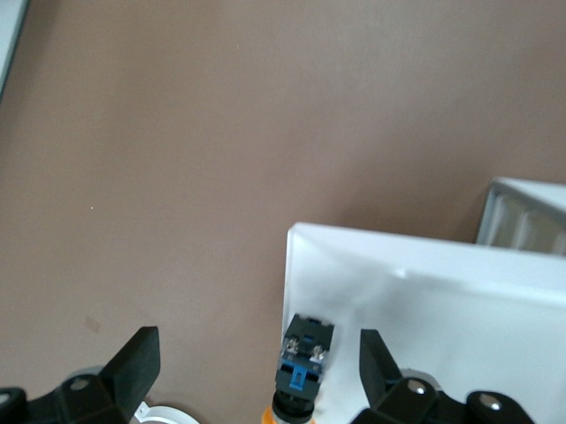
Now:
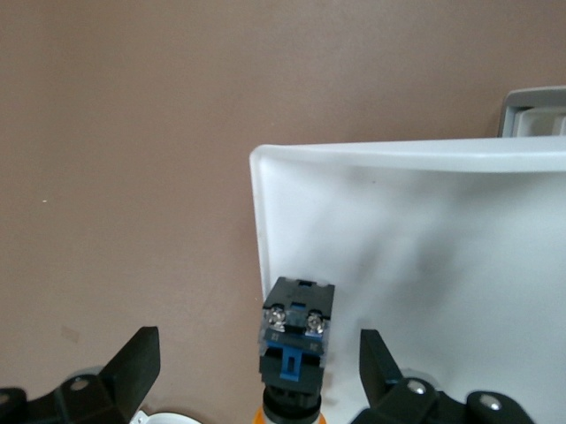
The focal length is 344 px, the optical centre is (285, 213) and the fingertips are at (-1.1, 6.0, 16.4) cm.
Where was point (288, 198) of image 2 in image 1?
[312, 261]
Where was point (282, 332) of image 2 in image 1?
[295, 354]
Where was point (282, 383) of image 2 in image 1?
[290, 390]
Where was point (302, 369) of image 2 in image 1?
[305, 382]
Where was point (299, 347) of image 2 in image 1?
[305, 367]
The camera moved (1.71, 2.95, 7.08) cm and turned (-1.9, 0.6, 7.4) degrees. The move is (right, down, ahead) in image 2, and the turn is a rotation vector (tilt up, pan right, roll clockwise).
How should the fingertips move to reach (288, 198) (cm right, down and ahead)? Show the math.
Same point in image 1: (312, 261)
Lens distortion: small
Without the rotation = (312, 261) rotated by (1.9, -0.6, -7.4) degrees = (313, 246)
Shift in y = 246 - 198 = 48 px
Pixels from centre = 246 - 213 = 33 px
Depth = (focal length × move down - pixels from centre × move ahead) / shift = (344 × 2.95 - 33 × 7.08) / 48 = (1014.8 - 233.64) / 48 = 781.16 / 48 = 16.3 cm
Right of the camera = (x - centre x) × depth / focal length = (288 - 285) × 16.3 / 344 = 0.1 cm
Down from the camera = (y - centre y) × depth / focal length = (198 - 213) × 16.3 / 344 = -0.7 cm
Offset = (right, down, depth) - fingertips = (0.1, -0.7, 16.3) - (-1.1, 6.0, 16.4) = (1.2, -6.7, -0.1) cm
Would the fingertips close on that exact spot? no
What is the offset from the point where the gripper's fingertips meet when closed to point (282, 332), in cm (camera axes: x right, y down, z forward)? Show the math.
Same point in image 1: (295, 354)
Lens distortion: small
Without the rotation = (295, 354) rotated by (1.9, -0.6, -7.4) degrees = (308, 339)
Shift in x = 308 - 282 = 26 px
Pixels from centre = 308 - 285 = 23 px
Depth = (focal length × move right - pixels from centre × move ahead) / shift = (344 × 1.71 - 23 × 7.08) / 26 = (588.24 - 162.84) / 26 = 425.4 / 26 = 16.4 cm
Right of the camera = (x - centre x) × depth / focal length = (282 - 285) × 16.4 / 344 = -0.1 cm
Down from the camera = (y - centre y) × depth / focal length = (332 - 213) × 16.4 / 344 = 5.7 cm
Offset = (right, down, depth) - fingertips = (-0.1, 5.7, 16.4) - (-1.1, 6.0, 16.4) = (1.0, -0.3, 0.0) cm
Would the fingertips close on that exact spot? yes
